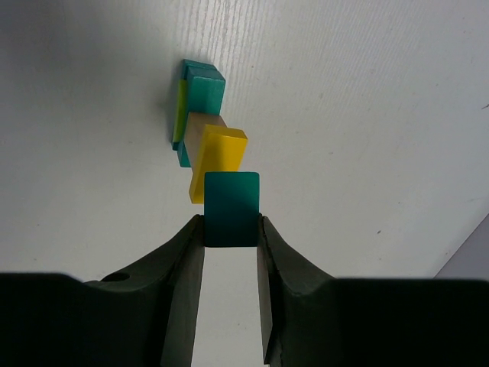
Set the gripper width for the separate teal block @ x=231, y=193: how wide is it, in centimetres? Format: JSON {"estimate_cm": 2.6}
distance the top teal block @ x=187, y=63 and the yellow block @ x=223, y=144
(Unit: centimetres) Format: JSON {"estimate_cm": 9.4}
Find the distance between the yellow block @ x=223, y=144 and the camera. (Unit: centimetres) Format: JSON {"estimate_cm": 17.3}
